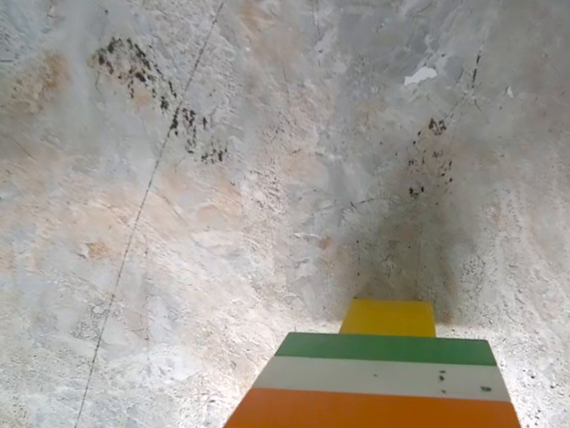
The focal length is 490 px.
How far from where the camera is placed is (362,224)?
18.4 centimetres

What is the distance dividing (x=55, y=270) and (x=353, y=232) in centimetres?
12.0

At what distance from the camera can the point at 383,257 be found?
18.4cm

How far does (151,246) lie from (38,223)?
4.5 cm

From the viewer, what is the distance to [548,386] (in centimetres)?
17.4

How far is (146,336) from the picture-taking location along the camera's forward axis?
0.679ft

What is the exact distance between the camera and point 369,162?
0.182 metres

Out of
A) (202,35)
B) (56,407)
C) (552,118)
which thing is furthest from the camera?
(56,407)

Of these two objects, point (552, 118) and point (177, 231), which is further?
point (177, 231)

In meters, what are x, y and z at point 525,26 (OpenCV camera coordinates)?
(0.083, -0.060, 0.166)

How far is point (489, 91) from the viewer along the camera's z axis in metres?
0.170

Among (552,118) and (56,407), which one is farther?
(56,407)

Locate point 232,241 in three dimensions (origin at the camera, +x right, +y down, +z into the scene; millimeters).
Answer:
(-19, 11, 196)

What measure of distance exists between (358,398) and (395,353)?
0.024 m

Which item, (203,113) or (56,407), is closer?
(203,113)

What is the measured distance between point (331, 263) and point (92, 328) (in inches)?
4.01

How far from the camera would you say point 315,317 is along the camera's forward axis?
7.55 inches

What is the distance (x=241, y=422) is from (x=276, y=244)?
9.8 centimetres

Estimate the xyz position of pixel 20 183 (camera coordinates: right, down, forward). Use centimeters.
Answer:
(-9.8, -0.9, 21.0)

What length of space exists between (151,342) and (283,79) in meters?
0.110

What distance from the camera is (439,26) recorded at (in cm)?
17.2

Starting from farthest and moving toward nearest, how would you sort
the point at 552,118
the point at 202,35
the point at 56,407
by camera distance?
the point at 56,407
the point at 202,35
the point at 552,118

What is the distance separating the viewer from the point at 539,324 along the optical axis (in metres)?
0.173
